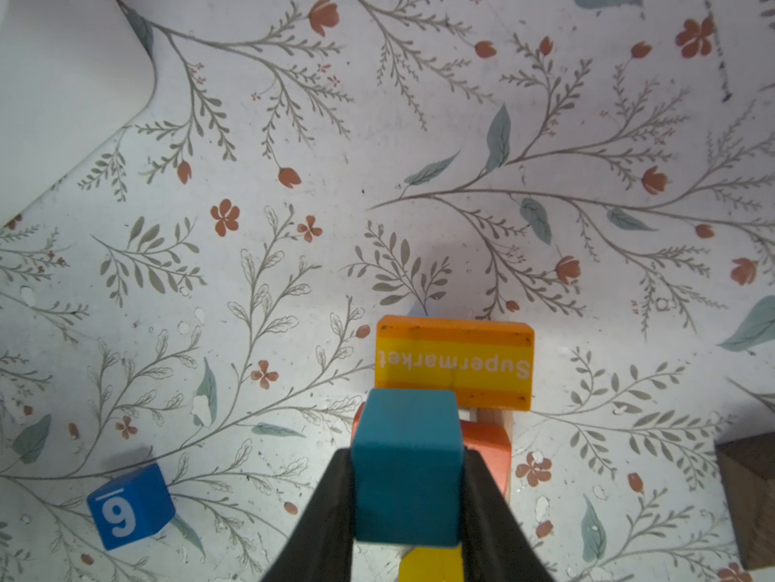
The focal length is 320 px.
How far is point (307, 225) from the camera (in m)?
0.165
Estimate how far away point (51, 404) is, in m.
0.184
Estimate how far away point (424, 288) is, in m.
0.162
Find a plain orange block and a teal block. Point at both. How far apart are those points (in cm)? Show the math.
Plain orange block: at (484, 437), depth ≈ 12.1 cm
Teal block: at (406, 455), depth ≈ 8.3 cm
Offset across the image ≈ 3.2 cm
Depth offset = 12.1 - 8.3 = 3.8 cm
Straight-line distance = √(offset across the image² + depth offset²) = √(3.2² + 3.8²) = 5.0 cm
